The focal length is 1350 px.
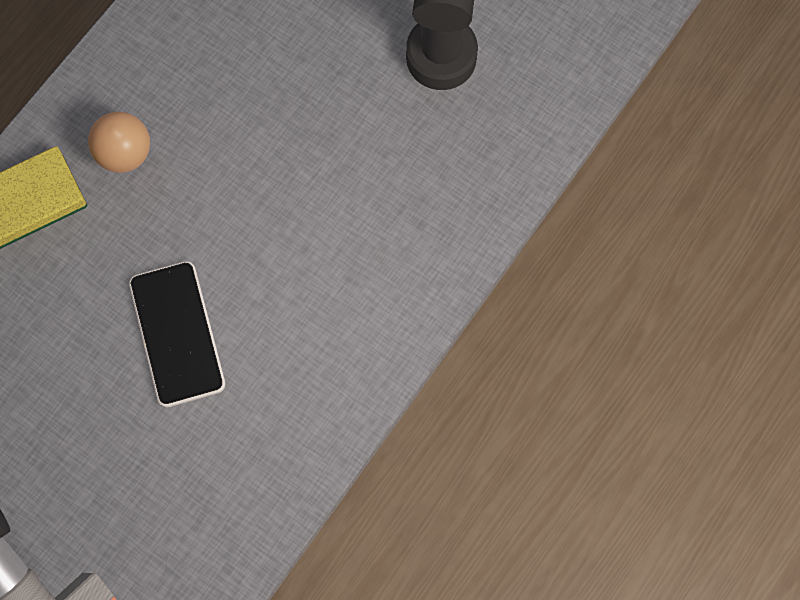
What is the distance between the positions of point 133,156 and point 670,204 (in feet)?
3.970

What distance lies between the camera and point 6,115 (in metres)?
2.451

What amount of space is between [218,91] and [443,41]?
26.9cm

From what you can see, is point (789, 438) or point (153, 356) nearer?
point (153, 356)

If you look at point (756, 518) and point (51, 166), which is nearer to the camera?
point (51, 166)

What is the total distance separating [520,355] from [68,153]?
1.025 meters

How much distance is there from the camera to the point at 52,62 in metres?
2.480

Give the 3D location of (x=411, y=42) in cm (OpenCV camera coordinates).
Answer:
(1.3, -28.9, 151.6)

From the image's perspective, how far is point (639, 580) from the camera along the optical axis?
7.267 feet

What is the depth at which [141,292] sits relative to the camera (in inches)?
57.57

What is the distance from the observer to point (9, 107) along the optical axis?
245.5cm

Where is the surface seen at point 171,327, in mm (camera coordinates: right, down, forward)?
(-245, 30, 1451)

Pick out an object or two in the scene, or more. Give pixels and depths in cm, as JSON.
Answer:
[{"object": "phone", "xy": [176, 334], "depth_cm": 144.9}]

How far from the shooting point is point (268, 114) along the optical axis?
1530 millimetres

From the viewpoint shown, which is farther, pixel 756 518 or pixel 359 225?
pixel 756 518

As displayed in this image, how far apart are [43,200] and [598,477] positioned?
1.143 m

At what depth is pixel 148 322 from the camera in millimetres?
1453

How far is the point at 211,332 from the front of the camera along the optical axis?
1451mm
